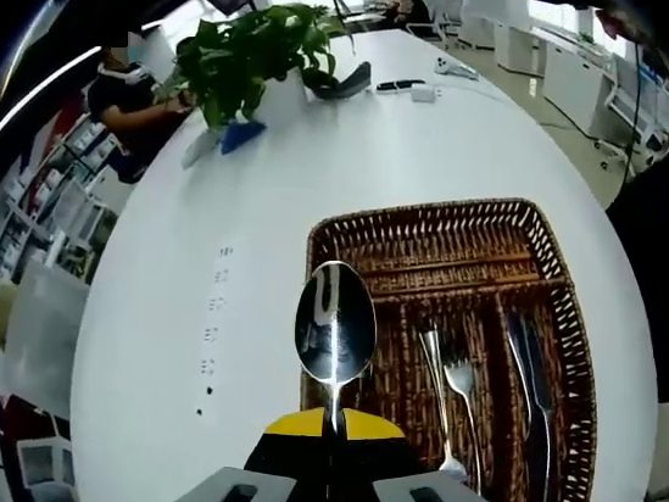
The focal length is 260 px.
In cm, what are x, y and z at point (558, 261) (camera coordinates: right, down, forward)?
(21.3, 0.1, 17.7)

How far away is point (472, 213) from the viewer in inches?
9.65

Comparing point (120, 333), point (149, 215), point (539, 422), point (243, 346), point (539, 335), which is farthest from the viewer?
point (149, 215)

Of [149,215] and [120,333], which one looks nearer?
[120,333]

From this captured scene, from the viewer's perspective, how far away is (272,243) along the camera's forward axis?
0.344 metres

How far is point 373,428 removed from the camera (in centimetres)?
7.5

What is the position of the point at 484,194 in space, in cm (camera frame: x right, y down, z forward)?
(19.7, -8.1, 29.6)

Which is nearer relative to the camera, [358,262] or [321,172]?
[358,262]

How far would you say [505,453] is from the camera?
0.133m

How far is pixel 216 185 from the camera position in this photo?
483 mm

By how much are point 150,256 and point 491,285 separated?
0.584 m

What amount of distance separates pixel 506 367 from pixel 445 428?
75 mm

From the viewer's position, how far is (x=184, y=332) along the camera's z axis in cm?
30.8

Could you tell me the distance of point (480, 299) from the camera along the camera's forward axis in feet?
0.642

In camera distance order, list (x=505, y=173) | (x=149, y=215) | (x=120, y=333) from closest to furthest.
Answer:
(x=505, y=173) → (x=120, y=333) → (x=149, y=215)

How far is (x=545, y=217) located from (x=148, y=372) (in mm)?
562

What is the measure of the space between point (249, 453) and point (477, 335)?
0.264 m

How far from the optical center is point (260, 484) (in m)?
0.043

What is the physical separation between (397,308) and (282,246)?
0.601ft

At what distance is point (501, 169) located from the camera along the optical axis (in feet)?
1.024

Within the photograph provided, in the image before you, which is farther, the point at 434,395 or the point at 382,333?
the point at 382,333

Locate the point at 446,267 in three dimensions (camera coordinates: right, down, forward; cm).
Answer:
(11.7, 1.5, 25.2)

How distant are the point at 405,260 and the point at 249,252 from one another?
0.688 feet
